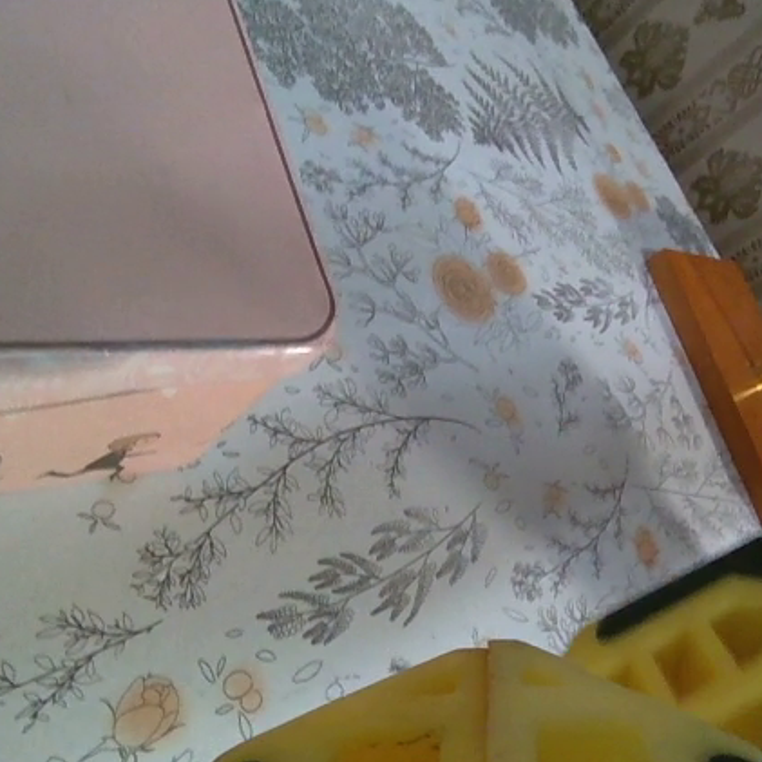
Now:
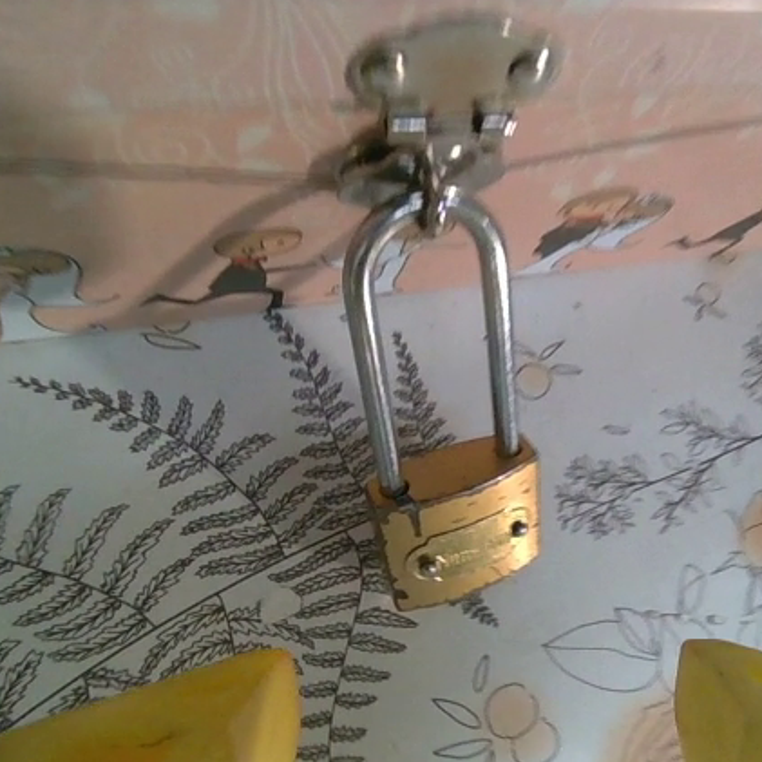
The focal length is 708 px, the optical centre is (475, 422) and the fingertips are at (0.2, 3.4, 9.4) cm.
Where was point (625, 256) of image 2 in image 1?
out of view
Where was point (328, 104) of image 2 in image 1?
out of view
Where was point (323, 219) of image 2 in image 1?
out of view
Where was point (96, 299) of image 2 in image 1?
out of view
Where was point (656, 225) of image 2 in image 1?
[3, 467]
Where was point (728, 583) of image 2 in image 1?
out of view
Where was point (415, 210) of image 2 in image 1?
out of view
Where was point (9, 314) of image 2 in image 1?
out of view
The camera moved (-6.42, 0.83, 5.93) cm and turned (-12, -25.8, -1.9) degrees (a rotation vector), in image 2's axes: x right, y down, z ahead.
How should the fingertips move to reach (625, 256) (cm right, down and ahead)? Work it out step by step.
In image 1: out of view, so can't triangulate
Estimated depth ≈ 15.3 cm
Right of the camera = (x − centre x) × depth / focal length = (625 − 475) × 15.3 / 708 = 3.2 cm
Down from the camera = (y − centre y) × depth / focal length = (256 − 422) × 15.3 / 708 = -3.6 cm
Offset = (right, down, depth) − fingertips = (3.2, -3.6, 15.3) − (0.2, 3.4, 9.4) = (3.0, -7.0, 5.9) cm
Would the fingertips close on that exact spot? no
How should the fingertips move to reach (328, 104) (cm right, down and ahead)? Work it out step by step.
In image 1: out of view, so can't triangulate
Estimated depth ≈ 7.6 cm
Right of the camera = (x − centre x) × depth / focal length = (328 − 475) × 7.6 / 708 = -1.6 cm
Down from the camera = (y − centre y) × depth / focal length = (104 − 422) × 7.6 / 708 = -3.4 cm
Offset = (right, down, depth) − fingertips = (-1.6, -3.4, 7.6) − (0.2, 3.4, 9.4) = (-1.8, -6.8, -1.8) cm
Would the fingertips close on that exact spot? no
